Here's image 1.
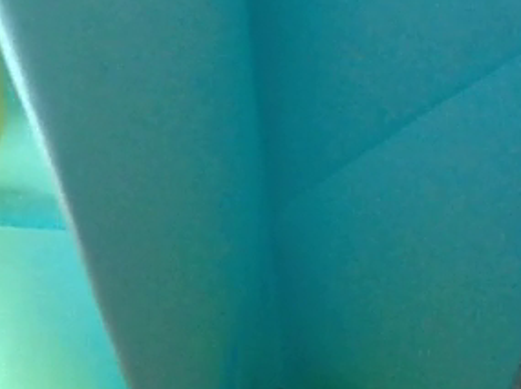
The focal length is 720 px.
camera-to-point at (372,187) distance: 8.6 centimeters
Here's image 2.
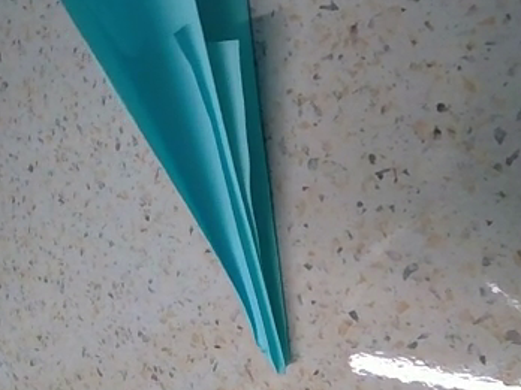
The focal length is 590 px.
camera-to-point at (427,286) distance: 13.1 centimeters
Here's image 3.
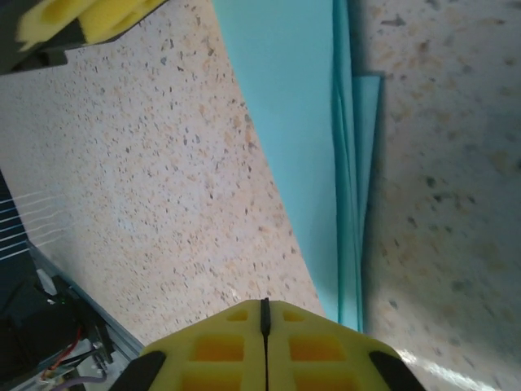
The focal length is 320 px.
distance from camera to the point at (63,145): 27.1 centimeters
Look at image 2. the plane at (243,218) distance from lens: 15.3 centimeters
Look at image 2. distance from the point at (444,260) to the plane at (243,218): 5.3 centimeters
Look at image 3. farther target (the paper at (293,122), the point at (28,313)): the point at (28,313)
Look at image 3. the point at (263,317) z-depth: 7.7 centimeters
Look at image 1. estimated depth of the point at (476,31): 7.7 centimeters
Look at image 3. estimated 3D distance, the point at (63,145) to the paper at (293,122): 25.2 centimeters
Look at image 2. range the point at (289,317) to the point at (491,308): 6.0 centimeters
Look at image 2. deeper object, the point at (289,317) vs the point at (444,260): the point at (289,317)
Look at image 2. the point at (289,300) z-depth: 16.2 centimeters
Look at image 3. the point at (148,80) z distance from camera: 14.7 centimeters
